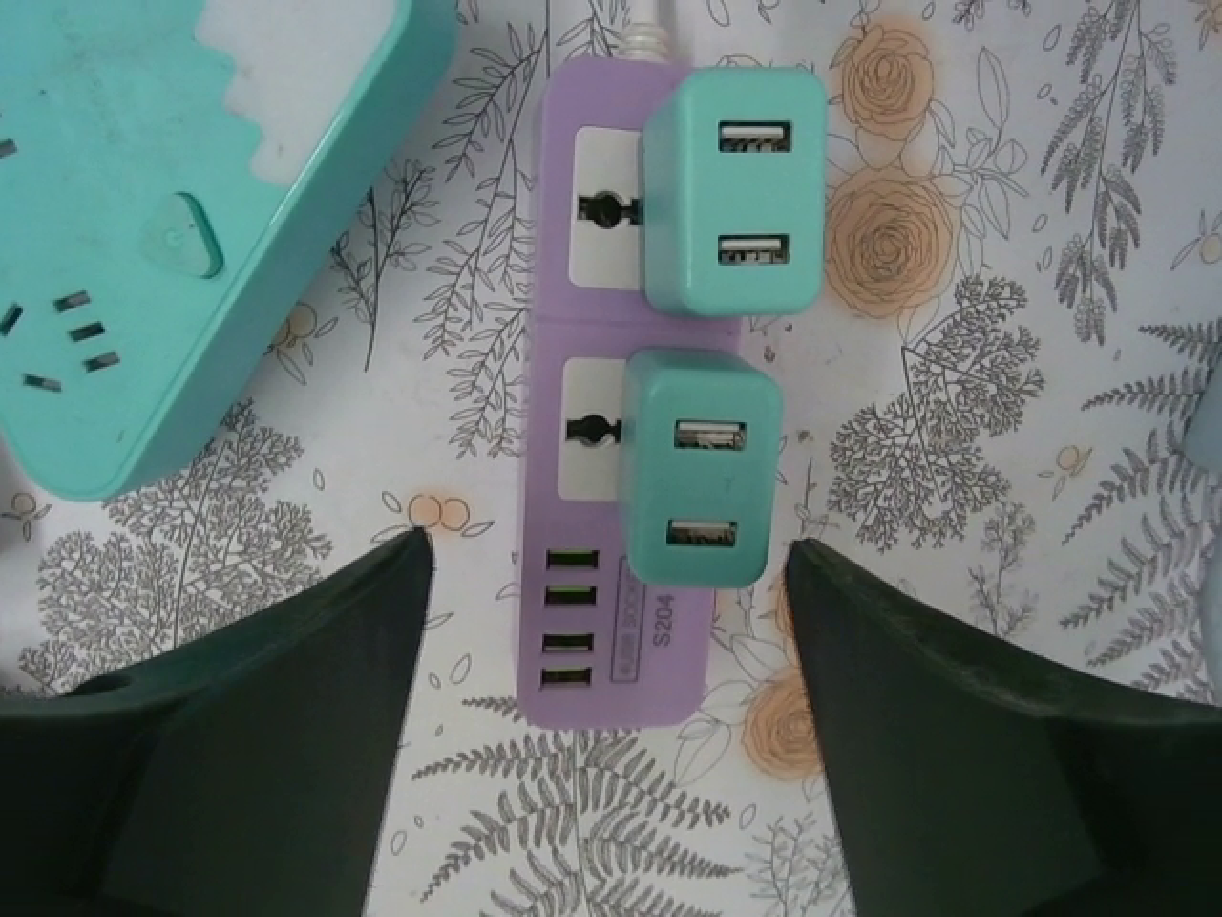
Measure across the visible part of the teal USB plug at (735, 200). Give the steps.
Actual size: about 3.9 cm
Edges: (735, 69), (735, 316)
Size in the image = 316 - 69 = 247 px
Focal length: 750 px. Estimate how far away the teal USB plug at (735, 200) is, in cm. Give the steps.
Depth = focal length * actual size / size in the image = 750 * 3.9 / 247 = 11.8 cm
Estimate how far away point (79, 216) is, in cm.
14.4
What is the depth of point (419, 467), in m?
0.202
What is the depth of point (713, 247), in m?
0.125
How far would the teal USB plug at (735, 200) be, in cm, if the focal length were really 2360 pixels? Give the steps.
Depth = focal length * actual size / size in the image = 2360 * 3.9 / 247 = 37.3 cm
